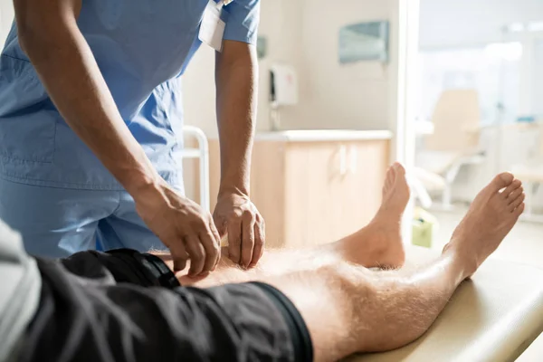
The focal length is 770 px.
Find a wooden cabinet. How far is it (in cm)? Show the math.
Pixel: (313, 185)
Opposite edges: (212, 191), (382, 182)
Apparent size = √((382 - 212)² + (191 - 182)²) = 170 px
True size ≈ 75.0 cm
Distance = focal length × true size / apparent size = 770 × 75.0 / 170 = 339.7 cm
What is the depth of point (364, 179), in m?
3.67
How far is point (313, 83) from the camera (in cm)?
413.8
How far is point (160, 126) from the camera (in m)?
2.25
